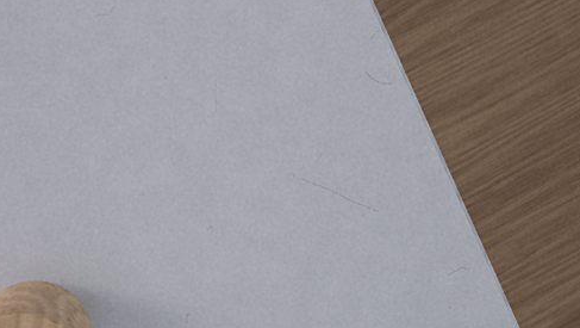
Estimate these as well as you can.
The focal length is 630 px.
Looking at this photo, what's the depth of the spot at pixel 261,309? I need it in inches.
9.3 in

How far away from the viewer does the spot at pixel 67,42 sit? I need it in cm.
19.9 cm

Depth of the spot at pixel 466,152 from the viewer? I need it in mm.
1085 mm

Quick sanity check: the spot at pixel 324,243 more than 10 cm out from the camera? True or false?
true

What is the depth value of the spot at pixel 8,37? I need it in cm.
19.4 cm

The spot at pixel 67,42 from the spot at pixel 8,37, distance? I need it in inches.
0.7 in

